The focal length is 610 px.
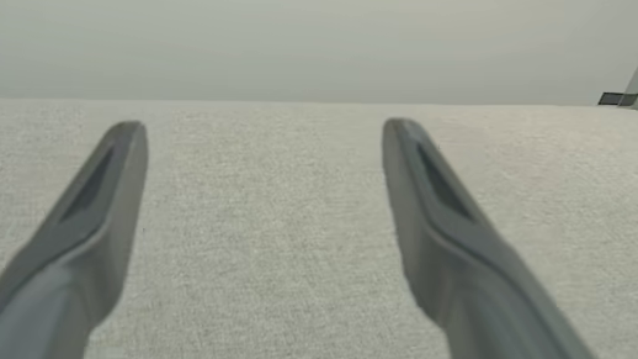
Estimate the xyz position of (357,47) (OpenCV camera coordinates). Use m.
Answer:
(0.048, -0.162, 0.734)

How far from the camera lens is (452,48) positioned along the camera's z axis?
2.546ft

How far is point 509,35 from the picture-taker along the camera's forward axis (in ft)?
2.585

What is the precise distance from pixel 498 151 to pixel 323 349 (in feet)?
0.908

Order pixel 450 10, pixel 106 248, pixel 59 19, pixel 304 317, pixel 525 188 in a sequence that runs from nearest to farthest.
1. pixel 106 248
2. pixel 304 317
3. pixel 525 188
4. pixel 59 19
5. pixel 450 10

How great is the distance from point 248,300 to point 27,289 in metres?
0.231

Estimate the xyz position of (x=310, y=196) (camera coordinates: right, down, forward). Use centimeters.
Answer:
(-0.5, 1.0, 38.0)

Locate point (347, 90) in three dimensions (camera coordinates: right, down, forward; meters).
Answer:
(0.037, -0.114, 0.770)

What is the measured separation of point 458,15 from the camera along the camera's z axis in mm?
749

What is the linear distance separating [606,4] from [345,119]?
0.493 meters

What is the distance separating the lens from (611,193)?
0.481 m

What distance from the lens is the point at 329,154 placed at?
431 mm

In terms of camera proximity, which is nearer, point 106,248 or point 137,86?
point 106,248

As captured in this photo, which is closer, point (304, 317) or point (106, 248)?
point (106, 248)

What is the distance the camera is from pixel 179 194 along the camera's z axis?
0.352 m

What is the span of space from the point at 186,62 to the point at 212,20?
6.0cm

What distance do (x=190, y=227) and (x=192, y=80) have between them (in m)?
0.403

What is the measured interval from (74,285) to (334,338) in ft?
0.747

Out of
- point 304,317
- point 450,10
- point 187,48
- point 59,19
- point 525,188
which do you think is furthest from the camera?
point 450,10

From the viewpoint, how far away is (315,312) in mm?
302

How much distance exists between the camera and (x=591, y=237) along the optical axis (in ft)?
1.369

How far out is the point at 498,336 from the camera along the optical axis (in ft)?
0.240
